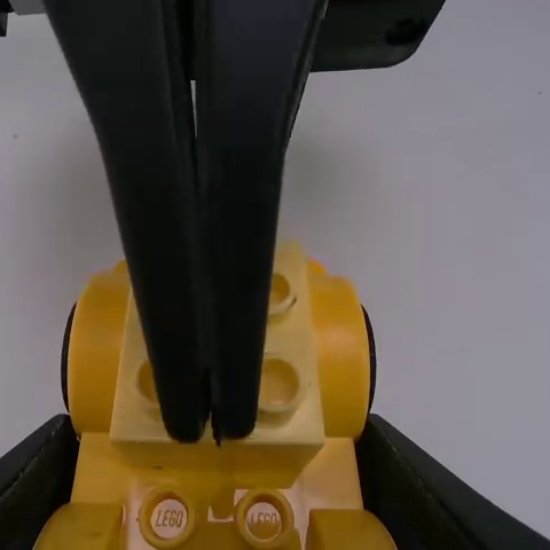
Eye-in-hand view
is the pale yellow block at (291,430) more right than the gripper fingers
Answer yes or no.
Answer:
Yes
